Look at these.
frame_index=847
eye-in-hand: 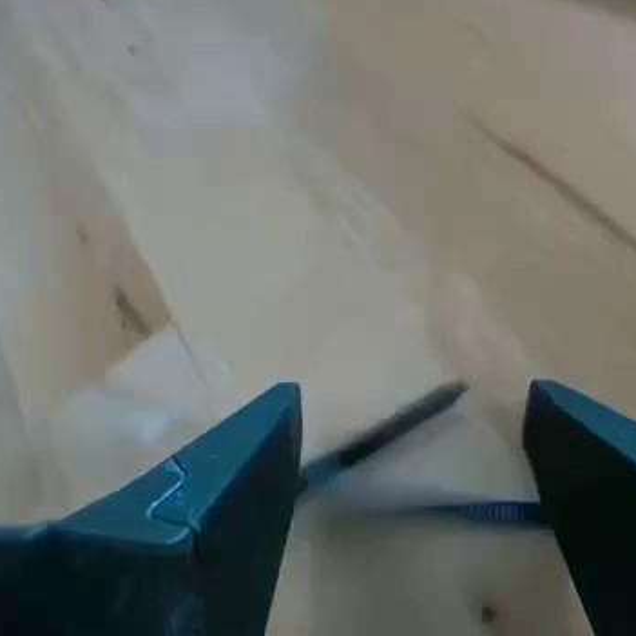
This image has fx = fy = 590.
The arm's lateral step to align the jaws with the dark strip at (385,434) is 7 mm left.
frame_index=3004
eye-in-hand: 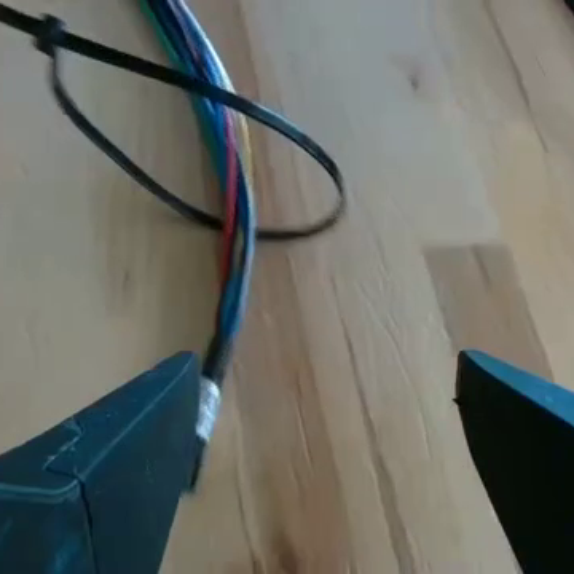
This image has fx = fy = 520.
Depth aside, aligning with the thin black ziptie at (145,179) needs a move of 63 mm left and 25 mm up.
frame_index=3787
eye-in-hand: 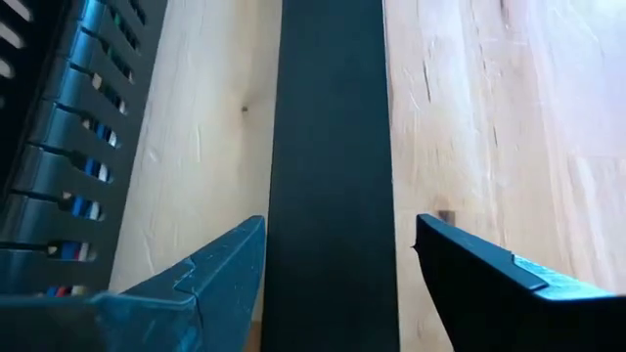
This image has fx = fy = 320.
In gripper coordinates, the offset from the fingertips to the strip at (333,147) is 2 mm left, 19 mm up and 37 mm forward.
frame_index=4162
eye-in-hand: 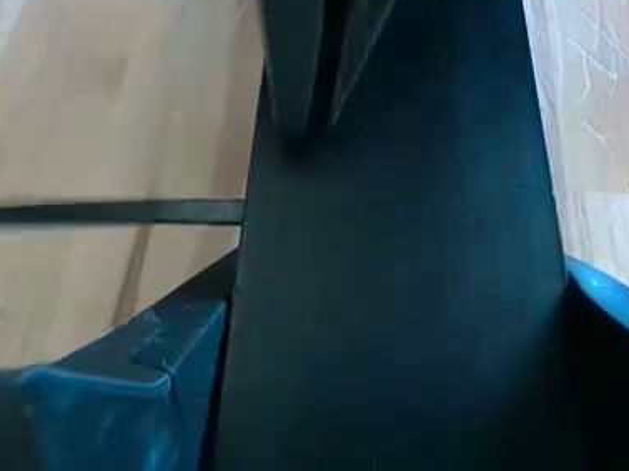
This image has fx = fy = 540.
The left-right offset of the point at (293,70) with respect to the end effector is 18 mm left.
